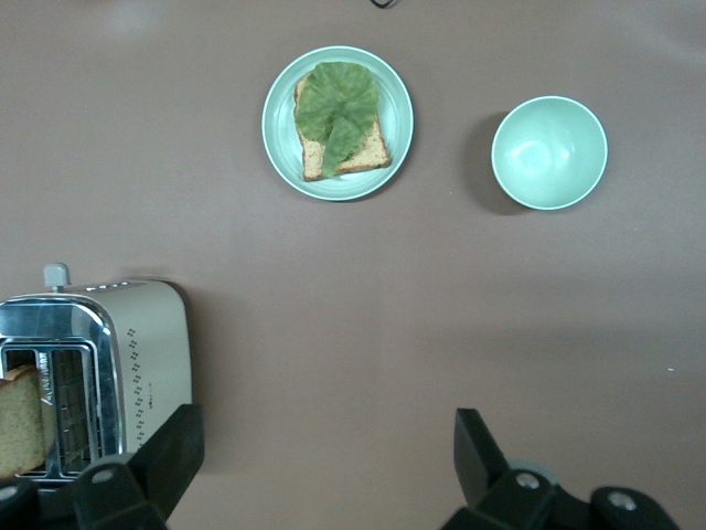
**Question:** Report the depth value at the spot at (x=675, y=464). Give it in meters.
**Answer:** 0.572

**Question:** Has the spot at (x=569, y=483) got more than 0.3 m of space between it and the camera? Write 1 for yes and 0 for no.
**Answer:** 1

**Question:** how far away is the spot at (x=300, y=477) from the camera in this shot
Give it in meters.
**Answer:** 0.619

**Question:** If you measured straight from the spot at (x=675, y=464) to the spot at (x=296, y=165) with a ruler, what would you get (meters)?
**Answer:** 0.652

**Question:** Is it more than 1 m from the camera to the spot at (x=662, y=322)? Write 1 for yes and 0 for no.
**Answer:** 0

